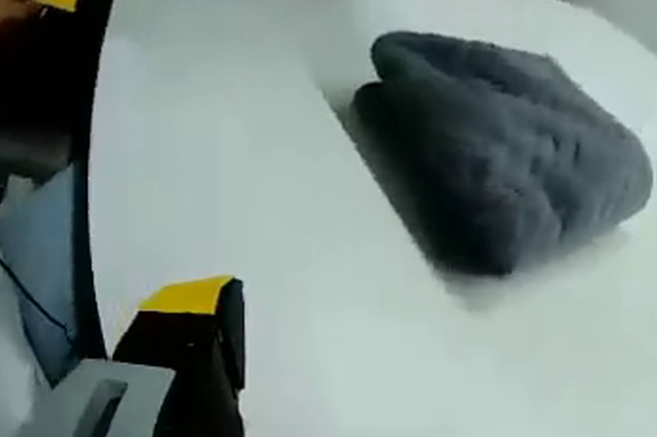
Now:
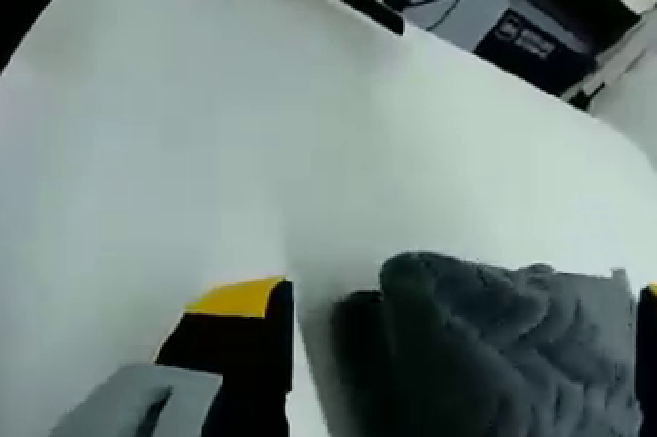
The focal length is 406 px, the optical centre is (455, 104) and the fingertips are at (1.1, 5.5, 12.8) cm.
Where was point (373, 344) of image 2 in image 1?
[382, 104]
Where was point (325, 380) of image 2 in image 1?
[358, 132]
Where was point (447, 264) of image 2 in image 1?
[410, 38]
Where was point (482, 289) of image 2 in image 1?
[439, 45]
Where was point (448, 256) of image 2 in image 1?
[409, 33]
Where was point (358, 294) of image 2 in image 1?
[366, 84]
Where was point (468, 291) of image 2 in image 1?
[430, 46]
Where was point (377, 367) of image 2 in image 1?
[388, 118]
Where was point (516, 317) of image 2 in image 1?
[473, 62]
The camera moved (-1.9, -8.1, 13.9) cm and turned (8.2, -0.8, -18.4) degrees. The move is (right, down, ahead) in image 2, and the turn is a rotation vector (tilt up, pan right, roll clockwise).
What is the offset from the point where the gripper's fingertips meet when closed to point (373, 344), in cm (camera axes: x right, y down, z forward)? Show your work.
In image 1: (382, 104)
Lens distortion: too large to triangulate
Depth: about 16.5 cm
Right of the camera: about -3.9 cm
Down from the camera: about 11.4 cm
From the fingertips = (right, down, depth) - fingertips = (-3.9, 11.4, 16.5) - (1.1, 5.5, 12.8) = (-5.0, 5.9, 3.7) cm
Between the fingers? no
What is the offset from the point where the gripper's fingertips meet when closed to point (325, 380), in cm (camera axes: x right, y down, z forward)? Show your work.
In image 1: (358, 132)
Lens distortion: too large to triangulate
Depth: about 14.5 cm
Right of the camera: about -5.9 cm
Down from the camera: about 12.5 cm
From the fingertips = (right, down, depth) - fingertips = (-5.9, 12.5, 14.5) - (1.1, 5.5, 12.8) = (-7.0, 7.0, 1.7) cm
Between the fingers? no
